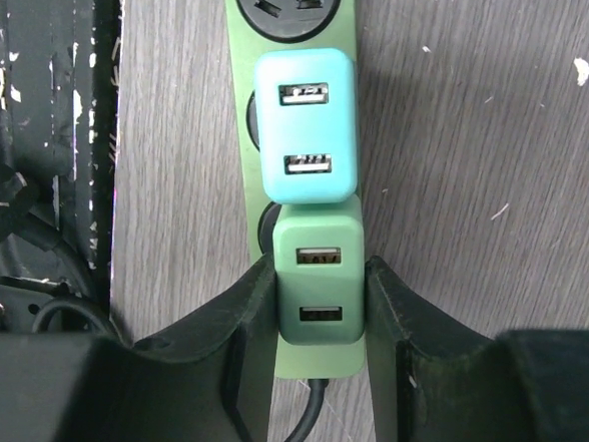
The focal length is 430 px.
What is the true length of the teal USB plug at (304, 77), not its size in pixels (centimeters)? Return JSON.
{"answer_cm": 3.8}
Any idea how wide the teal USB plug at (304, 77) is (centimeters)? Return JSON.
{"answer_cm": 2.5}
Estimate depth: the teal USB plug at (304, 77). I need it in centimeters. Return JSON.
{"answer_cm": 10.8}
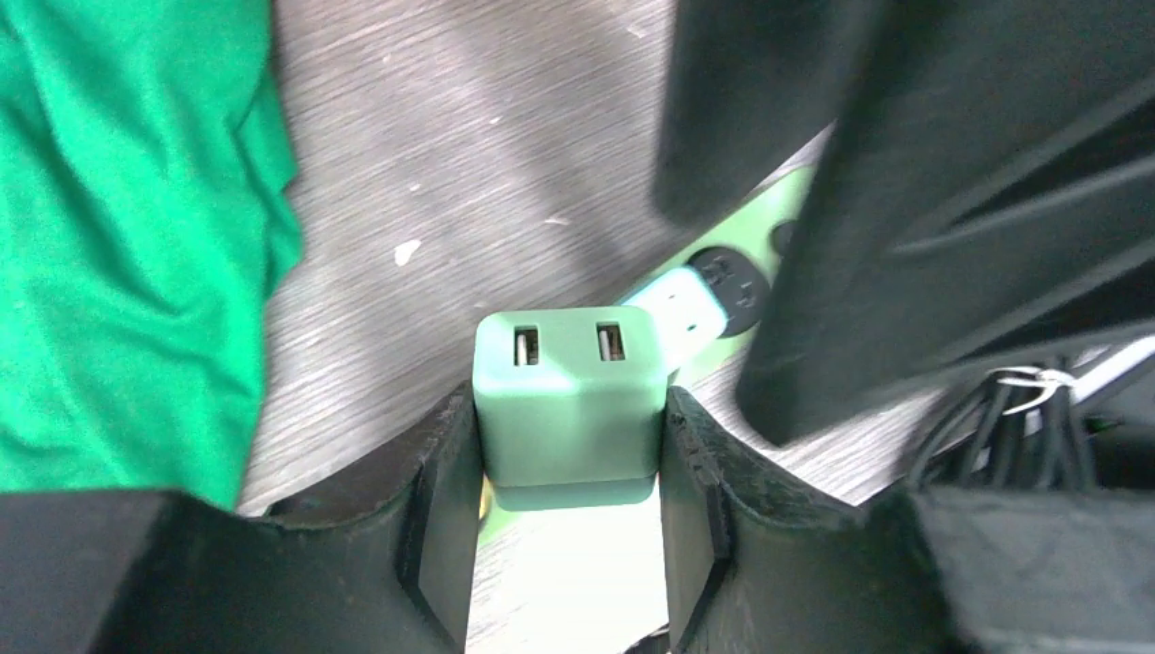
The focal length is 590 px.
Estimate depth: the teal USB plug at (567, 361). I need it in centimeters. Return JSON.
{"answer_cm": 12.0}
